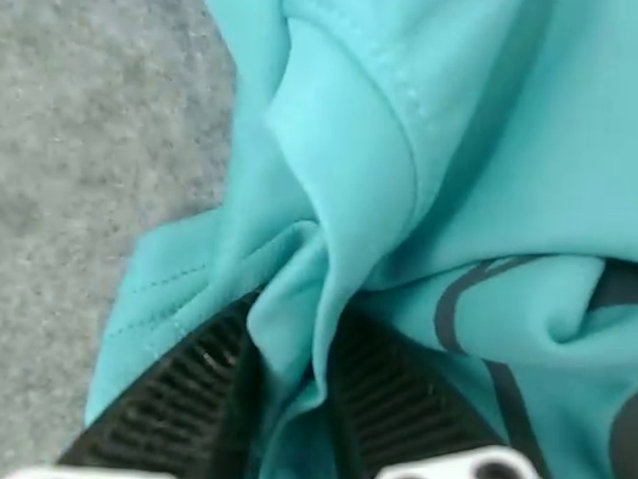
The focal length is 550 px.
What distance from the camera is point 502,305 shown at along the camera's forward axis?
0.112 metres

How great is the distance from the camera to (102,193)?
0.129 metres

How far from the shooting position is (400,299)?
121mm

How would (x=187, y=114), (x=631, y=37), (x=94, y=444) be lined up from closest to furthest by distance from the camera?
1. (x=94, y=444)
2. (x=631, y=37)
3. (x=187, y=114)

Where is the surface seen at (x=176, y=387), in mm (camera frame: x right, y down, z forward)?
(-24, 25, 95)

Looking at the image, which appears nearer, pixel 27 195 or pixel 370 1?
pixel 370 1

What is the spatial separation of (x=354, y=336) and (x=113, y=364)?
54 mm

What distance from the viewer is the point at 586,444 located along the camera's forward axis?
11.4 cm

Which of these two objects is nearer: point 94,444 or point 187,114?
point 94,444

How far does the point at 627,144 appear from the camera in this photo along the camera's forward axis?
0.362 feet

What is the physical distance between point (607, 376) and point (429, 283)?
39mm

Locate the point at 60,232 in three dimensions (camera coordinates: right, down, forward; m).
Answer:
(-0.060, -0.002, 0.129)

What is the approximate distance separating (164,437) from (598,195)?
9.2 cm

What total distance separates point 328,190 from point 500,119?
4.2 cm

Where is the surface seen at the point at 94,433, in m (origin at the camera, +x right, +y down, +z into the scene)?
(-0.034, 0.030, 0.086)

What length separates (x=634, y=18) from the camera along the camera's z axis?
0.109 metres

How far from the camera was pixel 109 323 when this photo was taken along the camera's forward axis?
12.5 centimetres

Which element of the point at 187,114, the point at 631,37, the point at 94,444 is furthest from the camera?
the point at 187,114

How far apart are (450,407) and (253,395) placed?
0.038 meters

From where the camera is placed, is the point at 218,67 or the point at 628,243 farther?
the point at 218,67

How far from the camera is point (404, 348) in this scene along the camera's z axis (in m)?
0.107

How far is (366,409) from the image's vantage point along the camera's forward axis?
94 millimetres
